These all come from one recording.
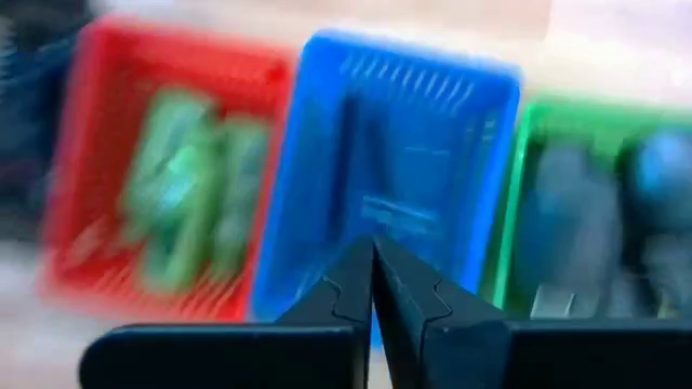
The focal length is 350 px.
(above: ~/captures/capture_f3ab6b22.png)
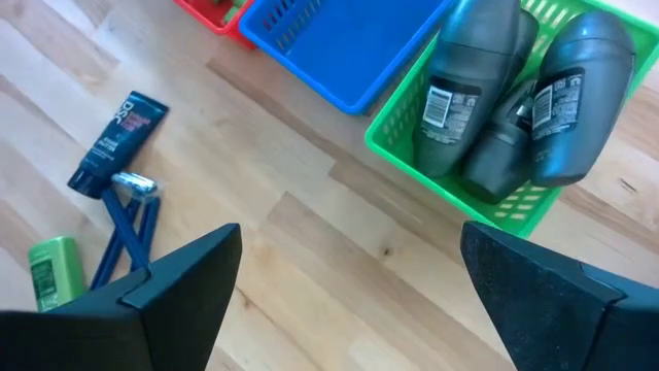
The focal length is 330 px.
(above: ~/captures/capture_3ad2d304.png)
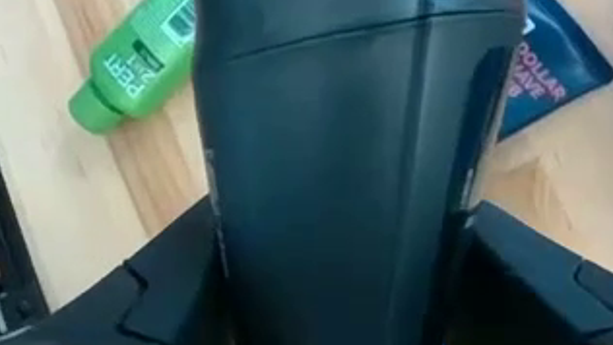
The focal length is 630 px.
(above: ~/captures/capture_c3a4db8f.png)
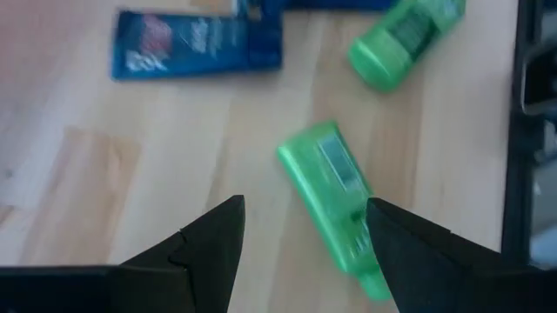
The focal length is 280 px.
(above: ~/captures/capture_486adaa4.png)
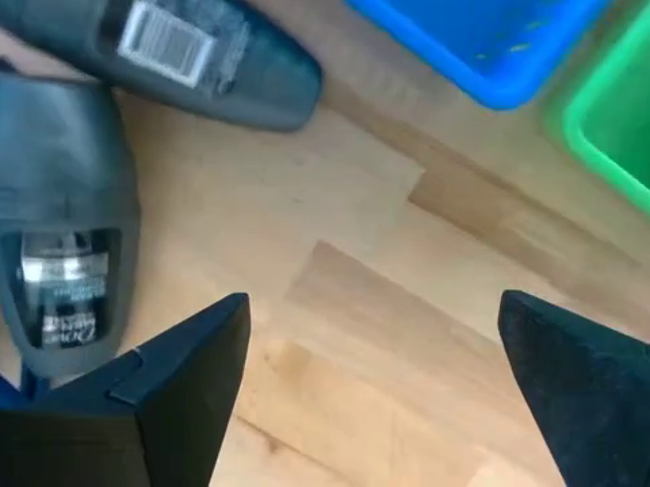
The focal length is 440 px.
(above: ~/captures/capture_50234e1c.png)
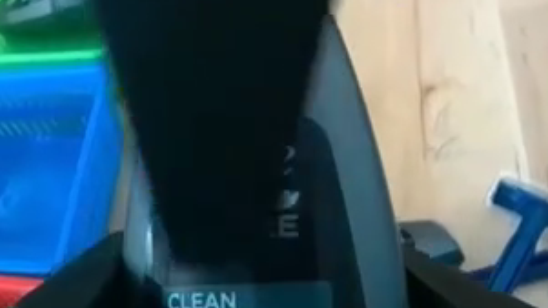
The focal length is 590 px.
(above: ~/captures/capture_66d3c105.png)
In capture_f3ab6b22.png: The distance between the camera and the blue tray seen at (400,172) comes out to 24.1 cm.
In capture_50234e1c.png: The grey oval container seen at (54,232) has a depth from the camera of 13.8 cm.
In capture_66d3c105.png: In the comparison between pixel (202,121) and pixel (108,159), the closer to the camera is pixel (202,121).
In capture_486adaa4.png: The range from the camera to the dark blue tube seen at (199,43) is 15.7 cm.
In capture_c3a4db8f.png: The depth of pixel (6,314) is 29.5 cm.
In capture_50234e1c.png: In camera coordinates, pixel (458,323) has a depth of 17.6 cm.
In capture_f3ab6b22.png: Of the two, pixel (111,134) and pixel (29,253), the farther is pixel (29,253).
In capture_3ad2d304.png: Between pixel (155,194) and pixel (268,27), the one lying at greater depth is pixel (155,194).
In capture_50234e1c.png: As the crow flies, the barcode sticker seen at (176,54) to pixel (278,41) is 3.1 cm.
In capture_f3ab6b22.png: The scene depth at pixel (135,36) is 20.5 cm.
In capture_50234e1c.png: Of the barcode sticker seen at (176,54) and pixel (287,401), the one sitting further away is pixel (287,401).
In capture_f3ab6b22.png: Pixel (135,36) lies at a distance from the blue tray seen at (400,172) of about 18.3 cm.
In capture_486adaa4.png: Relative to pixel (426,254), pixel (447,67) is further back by 12.7 cm.
